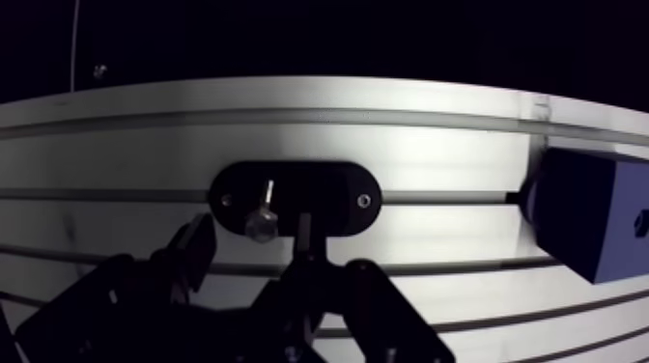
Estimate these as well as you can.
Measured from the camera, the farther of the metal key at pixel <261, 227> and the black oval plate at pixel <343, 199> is the black oval plate.
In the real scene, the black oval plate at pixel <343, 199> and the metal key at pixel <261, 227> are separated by 5.8 centimeters, point to point.
